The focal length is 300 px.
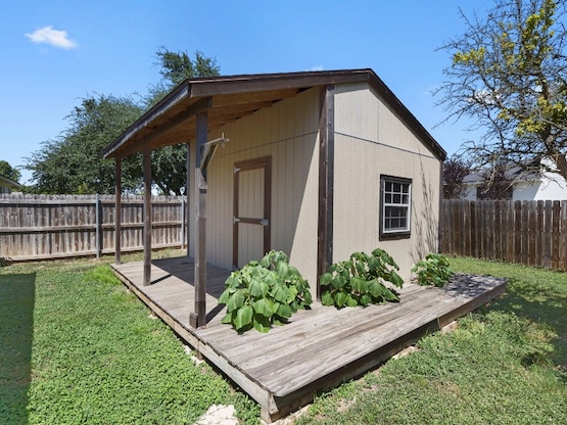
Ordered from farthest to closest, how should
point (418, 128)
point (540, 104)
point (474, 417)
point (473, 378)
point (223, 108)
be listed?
point (418, 128)
point (223, 108)
point (540, 104)
point (473, 378)
point (474, 417)

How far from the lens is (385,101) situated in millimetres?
4957

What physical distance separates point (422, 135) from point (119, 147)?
220 inches

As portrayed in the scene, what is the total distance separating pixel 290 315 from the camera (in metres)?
3.28

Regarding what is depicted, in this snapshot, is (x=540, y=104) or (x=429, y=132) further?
(x=429, y=132)

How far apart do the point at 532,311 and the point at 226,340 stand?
4514 mm

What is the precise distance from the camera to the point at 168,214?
958cm

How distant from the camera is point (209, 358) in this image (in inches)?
109

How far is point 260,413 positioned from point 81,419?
1.23 metres

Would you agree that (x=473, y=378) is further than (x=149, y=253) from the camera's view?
No

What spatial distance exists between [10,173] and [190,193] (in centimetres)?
3974

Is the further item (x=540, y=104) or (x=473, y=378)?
(x=540, y=104)

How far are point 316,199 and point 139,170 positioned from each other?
13.6 meters

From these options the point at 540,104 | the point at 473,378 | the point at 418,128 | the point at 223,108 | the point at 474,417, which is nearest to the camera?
the point at 474,417

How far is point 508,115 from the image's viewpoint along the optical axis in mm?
3562

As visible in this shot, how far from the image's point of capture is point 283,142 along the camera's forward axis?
179 inches

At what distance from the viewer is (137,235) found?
29.7ft

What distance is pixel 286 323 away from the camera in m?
3.24

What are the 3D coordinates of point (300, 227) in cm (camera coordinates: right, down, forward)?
(25, 21, 424)

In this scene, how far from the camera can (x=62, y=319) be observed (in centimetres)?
400

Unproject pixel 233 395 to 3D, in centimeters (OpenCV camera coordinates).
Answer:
(-40, 148, 246)

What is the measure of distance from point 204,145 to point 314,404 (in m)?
2.45

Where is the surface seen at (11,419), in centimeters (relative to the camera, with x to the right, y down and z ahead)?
(-187, 143, 213)
